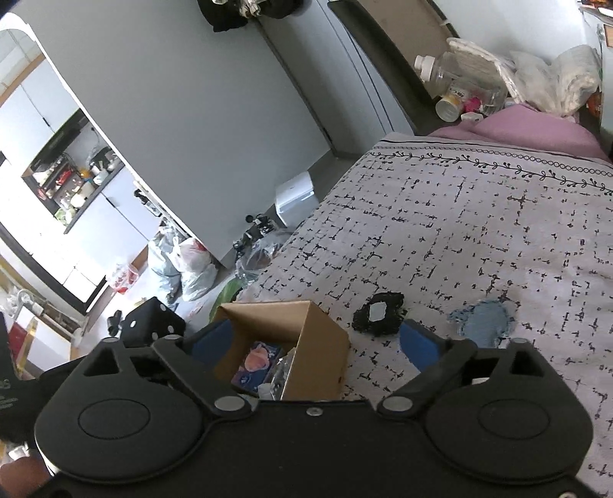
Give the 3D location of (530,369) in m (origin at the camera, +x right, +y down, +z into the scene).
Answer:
(0.065, 0.035, 0.062)

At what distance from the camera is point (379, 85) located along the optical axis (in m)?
1.032

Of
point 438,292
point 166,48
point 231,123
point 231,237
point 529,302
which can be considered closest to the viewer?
point 529,302

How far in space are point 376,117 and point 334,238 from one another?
98.0 centimetres

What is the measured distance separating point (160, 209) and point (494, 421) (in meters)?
1.612

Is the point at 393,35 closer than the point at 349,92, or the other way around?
the point at 393,35

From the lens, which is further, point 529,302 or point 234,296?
point 234,296

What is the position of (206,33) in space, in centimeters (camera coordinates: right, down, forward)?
(-50.1, -101.5, 96.9)

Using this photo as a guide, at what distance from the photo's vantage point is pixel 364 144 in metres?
1.412

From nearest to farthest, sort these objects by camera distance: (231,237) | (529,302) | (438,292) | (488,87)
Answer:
(529,302) → (438,292) → (488,87) → (231,237)

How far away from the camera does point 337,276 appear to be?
1.353 feet

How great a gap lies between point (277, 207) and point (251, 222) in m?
0.199

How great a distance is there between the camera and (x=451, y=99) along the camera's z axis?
553 mm

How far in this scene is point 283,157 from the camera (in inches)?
57.49

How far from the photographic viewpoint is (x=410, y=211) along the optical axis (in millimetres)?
412

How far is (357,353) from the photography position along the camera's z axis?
319 millimetres

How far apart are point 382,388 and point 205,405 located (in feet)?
0.864

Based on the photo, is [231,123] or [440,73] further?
[231,123]

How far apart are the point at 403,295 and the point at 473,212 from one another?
15.6 cm

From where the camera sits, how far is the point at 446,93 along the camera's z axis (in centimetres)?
56.1

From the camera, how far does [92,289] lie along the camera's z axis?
2313 mm

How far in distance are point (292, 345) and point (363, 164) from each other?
37.4cm

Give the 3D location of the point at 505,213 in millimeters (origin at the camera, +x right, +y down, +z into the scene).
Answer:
(252, -52, 316)
